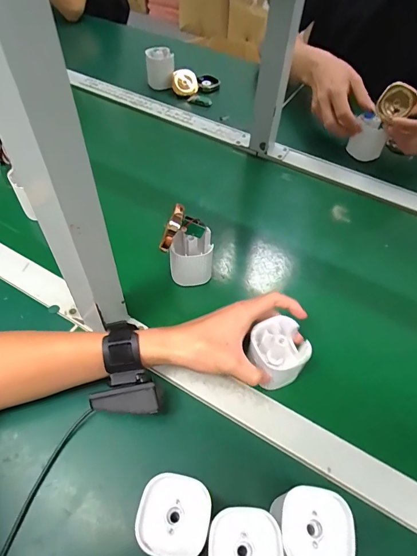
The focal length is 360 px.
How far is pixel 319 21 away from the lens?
0.83 metres

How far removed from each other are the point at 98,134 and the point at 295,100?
1.476 feet

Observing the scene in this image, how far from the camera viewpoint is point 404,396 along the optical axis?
23.69 inches

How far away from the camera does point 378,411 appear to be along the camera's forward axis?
0.62m

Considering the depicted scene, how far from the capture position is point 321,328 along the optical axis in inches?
25.07

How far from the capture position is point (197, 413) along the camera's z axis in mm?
382

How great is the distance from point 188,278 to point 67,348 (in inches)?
6.96

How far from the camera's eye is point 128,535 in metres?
0.33

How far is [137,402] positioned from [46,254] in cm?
37.8

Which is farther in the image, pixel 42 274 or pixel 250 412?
pixel 42 274

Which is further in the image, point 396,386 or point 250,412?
point 396,386

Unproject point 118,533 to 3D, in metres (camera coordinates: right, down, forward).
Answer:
(-0.081, 0.230, 0.327)

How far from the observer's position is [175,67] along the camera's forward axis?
80.7 cm

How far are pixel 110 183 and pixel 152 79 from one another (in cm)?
31.5

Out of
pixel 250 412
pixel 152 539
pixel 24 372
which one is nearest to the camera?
pixel 152 539

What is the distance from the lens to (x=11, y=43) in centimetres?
19.6

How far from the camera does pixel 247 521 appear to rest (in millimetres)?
282

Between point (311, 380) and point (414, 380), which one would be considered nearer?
point (414, 380)

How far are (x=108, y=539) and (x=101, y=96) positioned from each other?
0.82 m

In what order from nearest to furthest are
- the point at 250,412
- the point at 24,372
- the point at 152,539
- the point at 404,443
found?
the point at 152,539 < the point at 24,372 < the point at 250,412 < the point at 404,443

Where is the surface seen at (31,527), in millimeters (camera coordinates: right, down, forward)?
(-156, 220, 321)

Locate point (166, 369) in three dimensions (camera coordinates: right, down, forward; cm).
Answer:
(-4.6, 10.2, 40.5)

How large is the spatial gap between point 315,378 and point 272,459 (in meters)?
0.33
